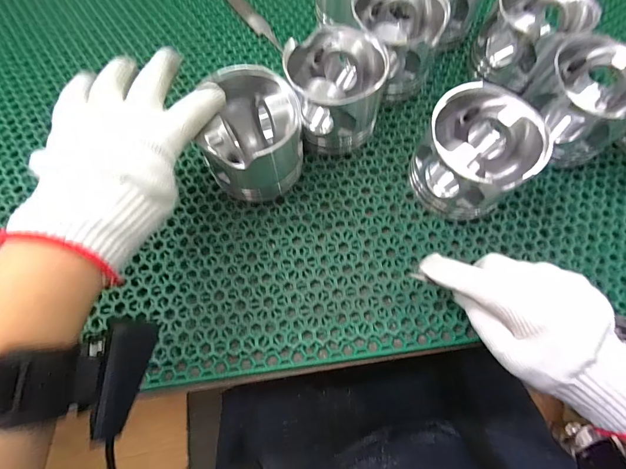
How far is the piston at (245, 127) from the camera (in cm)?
29.3
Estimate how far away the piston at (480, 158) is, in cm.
28.9
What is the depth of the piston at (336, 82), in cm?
31.3
